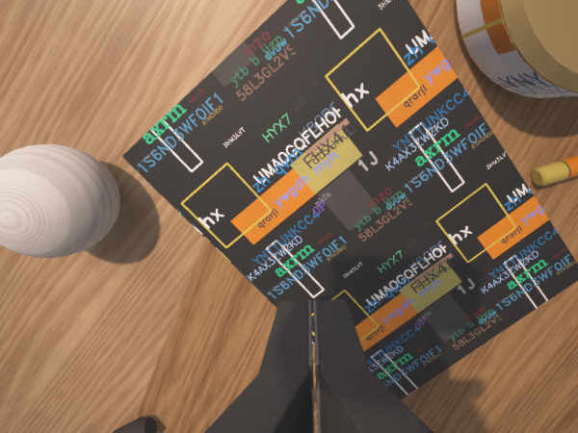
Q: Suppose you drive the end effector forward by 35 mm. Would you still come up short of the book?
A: yes
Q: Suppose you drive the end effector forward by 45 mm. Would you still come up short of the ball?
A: no
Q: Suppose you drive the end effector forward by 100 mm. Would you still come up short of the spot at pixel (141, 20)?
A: no
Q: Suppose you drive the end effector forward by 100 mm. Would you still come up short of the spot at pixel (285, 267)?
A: no
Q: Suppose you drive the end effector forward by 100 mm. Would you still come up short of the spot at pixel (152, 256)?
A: no
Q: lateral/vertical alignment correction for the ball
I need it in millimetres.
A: Move 85 mm left and 34 mm up.
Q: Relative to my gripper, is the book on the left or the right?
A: Right, no doubt.
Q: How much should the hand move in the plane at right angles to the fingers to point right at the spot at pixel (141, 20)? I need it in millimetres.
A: I'd say 67 mm left and 98 mm up.
